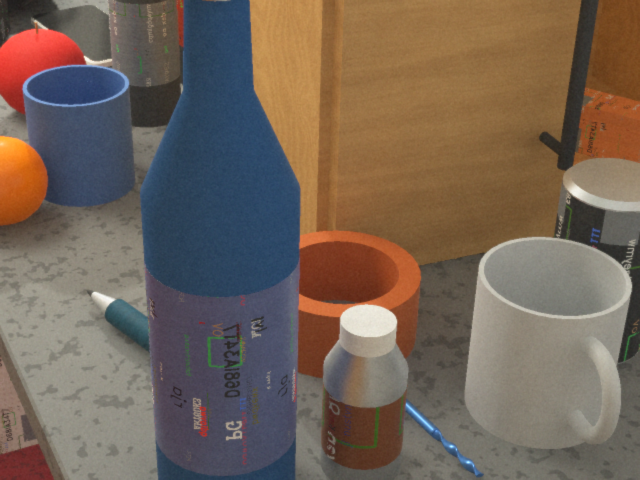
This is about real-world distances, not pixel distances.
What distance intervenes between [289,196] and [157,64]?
0.507 meters

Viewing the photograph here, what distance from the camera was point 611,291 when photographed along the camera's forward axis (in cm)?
68.2

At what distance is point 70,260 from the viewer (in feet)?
2.741

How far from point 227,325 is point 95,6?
820mm

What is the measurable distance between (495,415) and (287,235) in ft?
0.692

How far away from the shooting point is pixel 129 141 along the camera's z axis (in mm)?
911

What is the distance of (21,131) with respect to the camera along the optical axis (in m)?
1.017

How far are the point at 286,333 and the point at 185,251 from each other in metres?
0.074

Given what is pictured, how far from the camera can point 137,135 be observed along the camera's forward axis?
1016 millimetres

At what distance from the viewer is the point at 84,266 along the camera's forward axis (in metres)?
0.829

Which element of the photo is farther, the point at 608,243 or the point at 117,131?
the point at 117,131

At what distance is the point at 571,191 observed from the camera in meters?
0.695

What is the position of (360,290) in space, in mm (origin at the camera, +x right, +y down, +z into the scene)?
(28, 35, 791)

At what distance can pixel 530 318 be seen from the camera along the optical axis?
0.629 m

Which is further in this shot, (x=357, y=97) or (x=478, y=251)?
(x=478, y=251)

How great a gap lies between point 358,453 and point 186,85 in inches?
9.15

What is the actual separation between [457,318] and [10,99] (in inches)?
18.39

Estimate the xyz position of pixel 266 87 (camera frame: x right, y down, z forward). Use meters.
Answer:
(-0.040, -0.113, 0.851)

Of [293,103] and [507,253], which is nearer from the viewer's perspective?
[507,253]

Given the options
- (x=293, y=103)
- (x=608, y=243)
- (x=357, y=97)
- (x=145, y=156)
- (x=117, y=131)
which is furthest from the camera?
(x=145, y=156)

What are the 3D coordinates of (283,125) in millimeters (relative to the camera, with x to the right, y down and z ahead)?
(-26, -83, 830)

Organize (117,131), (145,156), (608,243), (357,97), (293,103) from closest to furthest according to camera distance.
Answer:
(608,243)
(357,97)
(293,103)
(117,131)
(145,156)

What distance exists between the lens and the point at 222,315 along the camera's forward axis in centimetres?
53.6
